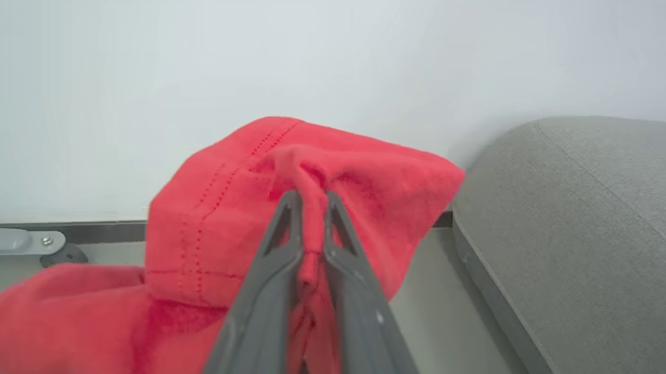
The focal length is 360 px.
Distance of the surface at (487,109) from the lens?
24.9 inches
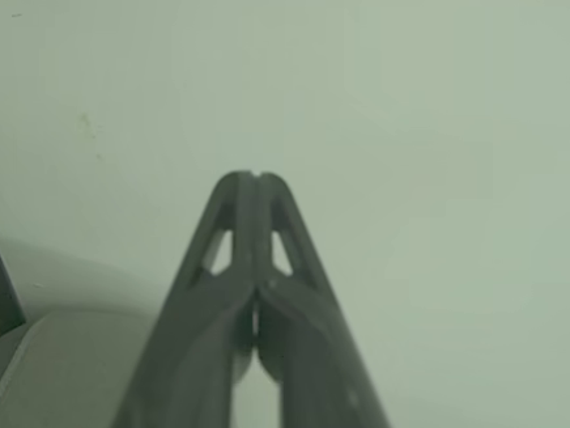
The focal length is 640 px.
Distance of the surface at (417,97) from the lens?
25.4 inches
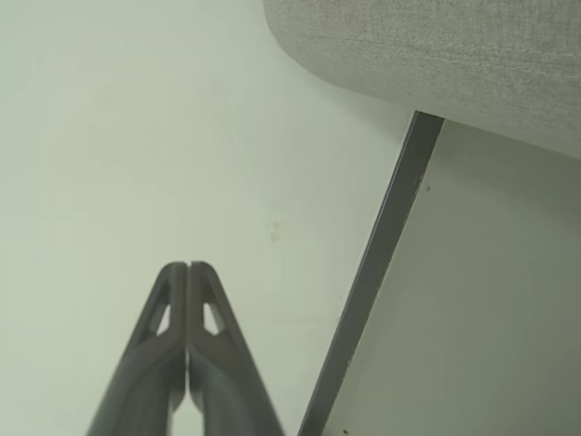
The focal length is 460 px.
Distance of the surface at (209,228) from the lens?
26.0 inches
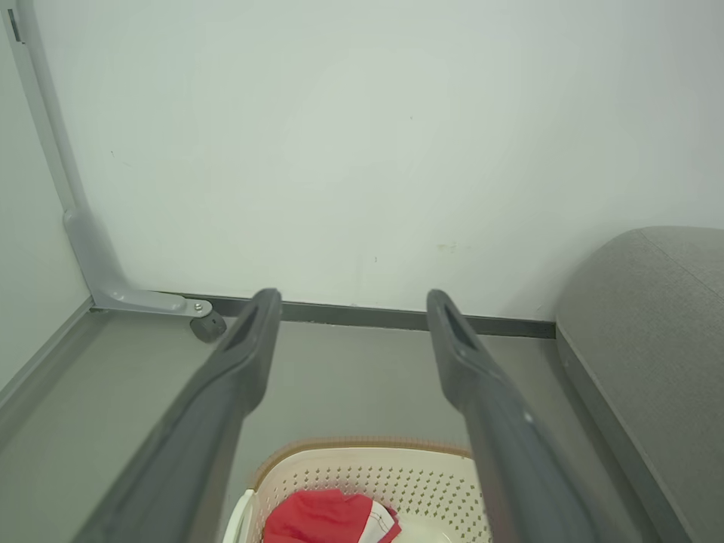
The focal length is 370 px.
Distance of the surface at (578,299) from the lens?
26.3 inches
